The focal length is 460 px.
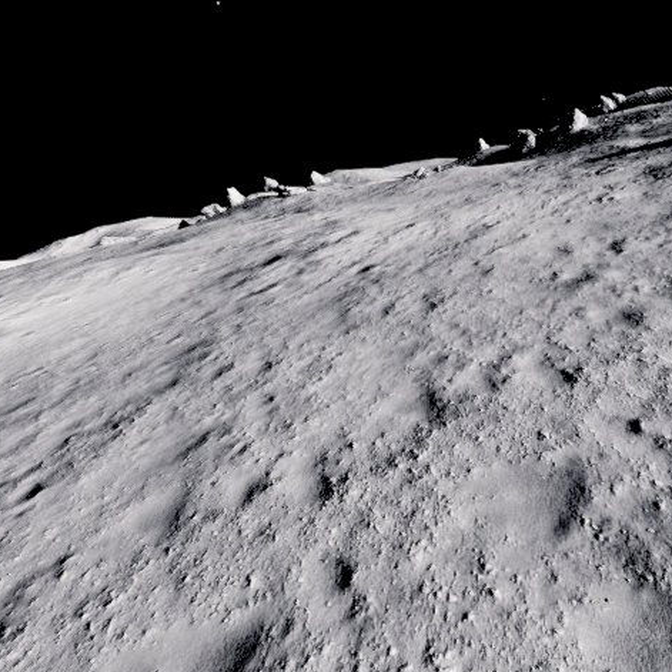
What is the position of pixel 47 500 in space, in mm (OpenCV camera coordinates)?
(-4638, 2631, 7589)

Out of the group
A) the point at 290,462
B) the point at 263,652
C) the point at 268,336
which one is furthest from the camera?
the point at 268,336

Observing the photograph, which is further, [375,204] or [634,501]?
[375,204]

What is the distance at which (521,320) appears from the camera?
9082 mm

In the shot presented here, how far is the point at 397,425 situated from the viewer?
709 centimetres

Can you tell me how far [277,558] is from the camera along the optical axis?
5465mm

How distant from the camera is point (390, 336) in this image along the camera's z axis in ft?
32.4

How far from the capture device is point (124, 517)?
267 inches

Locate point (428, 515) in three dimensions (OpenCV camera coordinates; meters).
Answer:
(1.11, 2.12, 5.46)

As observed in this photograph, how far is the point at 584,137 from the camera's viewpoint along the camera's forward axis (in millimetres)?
53860

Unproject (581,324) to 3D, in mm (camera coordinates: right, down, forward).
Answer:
(4571, -224, 8367)

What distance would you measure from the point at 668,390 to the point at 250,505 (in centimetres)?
603

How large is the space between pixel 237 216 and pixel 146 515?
37676 mm

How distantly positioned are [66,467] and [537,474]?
7.75m

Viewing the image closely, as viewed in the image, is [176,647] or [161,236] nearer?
[176,647]

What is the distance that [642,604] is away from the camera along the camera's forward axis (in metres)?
4.06

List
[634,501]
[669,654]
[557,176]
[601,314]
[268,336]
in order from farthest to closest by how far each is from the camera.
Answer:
[557,176], [268,336], [601,314], [634,501], [669,654]

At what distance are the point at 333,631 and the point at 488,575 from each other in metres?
1.63

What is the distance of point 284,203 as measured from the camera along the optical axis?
141ft

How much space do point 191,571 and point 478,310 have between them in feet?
24.2

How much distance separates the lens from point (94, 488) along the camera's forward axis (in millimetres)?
7549

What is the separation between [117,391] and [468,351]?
778 cm

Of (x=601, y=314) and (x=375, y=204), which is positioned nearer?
(x=601, y=314)
